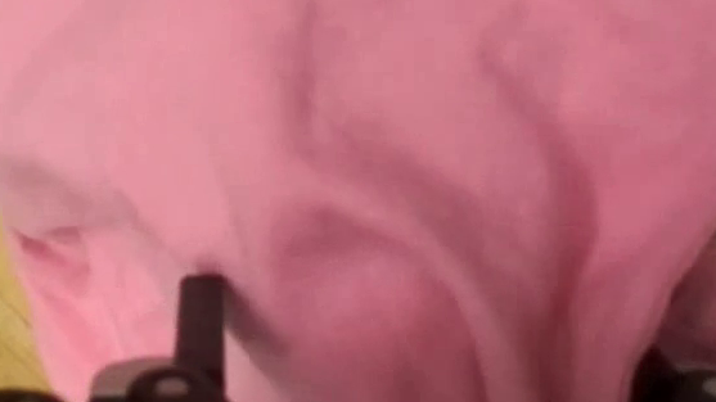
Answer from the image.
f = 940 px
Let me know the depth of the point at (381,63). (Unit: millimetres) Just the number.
151

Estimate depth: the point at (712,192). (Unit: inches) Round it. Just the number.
6

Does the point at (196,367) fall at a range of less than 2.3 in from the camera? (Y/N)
N.

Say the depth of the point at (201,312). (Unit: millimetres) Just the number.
145

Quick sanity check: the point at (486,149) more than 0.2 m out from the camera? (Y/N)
N.

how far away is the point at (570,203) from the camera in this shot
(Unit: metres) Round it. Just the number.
0.15

